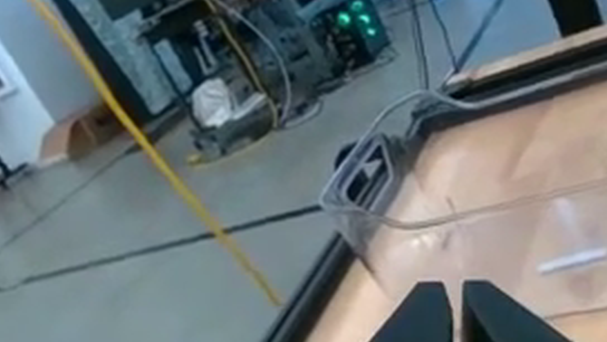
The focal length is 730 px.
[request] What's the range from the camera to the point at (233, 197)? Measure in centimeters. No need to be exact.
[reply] about 371 centimeters
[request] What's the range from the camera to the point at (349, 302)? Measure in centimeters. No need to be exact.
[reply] about 53 centimeters
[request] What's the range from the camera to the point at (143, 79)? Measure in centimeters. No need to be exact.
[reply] about 479 centimeters
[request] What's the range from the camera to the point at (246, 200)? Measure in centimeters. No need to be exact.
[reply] about 360 centimeters
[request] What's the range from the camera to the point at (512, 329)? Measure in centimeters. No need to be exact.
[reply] about 8 centimeters
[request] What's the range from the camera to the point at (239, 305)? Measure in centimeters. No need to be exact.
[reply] about 257 centimeters
